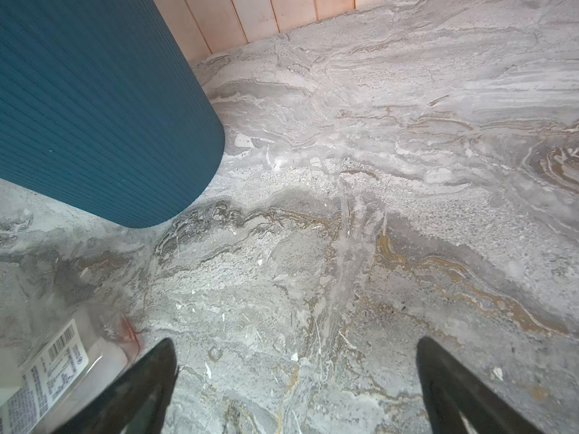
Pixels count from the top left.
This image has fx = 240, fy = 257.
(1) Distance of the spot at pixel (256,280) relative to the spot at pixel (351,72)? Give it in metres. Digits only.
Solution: 0.277
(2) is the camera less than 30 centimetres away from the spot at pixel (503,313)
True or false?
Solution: True
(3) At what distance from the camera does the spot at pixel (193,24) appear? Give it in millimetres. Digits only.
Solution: 440
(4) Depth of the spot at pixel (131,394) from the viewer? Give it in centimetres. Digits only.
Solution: 6.6
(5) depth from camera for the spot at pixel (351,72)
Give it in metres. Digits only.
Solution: 0.318
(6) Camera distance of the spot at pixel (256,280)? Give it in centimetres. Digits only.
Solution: 23.9
